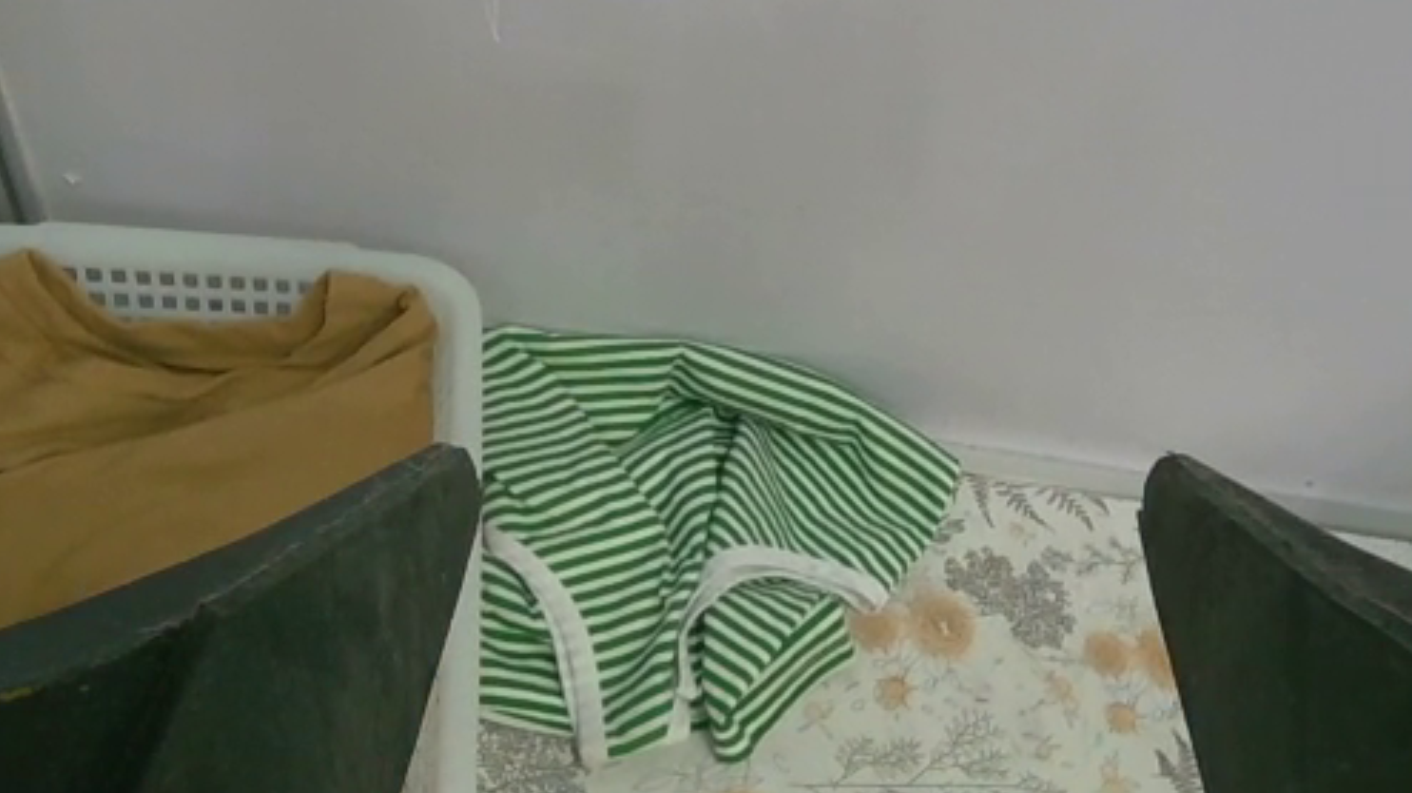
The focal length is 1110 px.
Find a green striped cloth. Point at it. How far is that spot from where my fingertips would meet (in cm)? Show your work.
Where the fingertips would meet: at (794, 476), depth: about 14.9 cm
Green striped cloth: at (691, 500), depth: about 61.8 cm
Forward = object depth - fingertip depth = 61.8 - 14.9 = 46.9 cm
Right of the fingertips: about -6.9 cm
Down from the fingertips: about 7.2 cm
Total distance = sqrt(forward^2 + right^2 + down^2) = sqrt(46.9^2 + (-6.9)^2 + 7.2^2) = 47.9 cm
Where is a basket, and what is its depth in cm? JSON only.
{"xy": [141, 272], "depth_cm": 53.2}
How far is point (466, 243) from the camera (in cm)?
59.7
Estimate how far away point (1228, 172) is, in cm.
57.2
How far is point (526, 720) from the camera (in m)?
0.54
